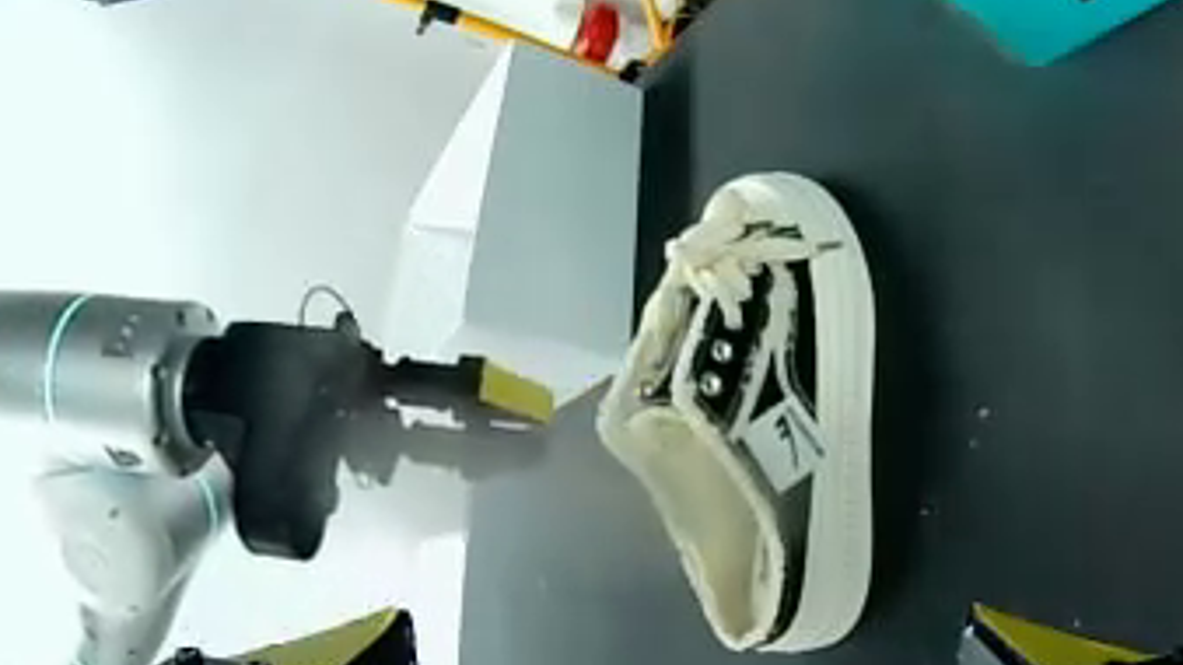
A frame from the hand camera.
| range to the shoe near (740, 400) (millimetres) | 330 |
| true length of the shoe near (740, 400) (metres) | 0.23 |
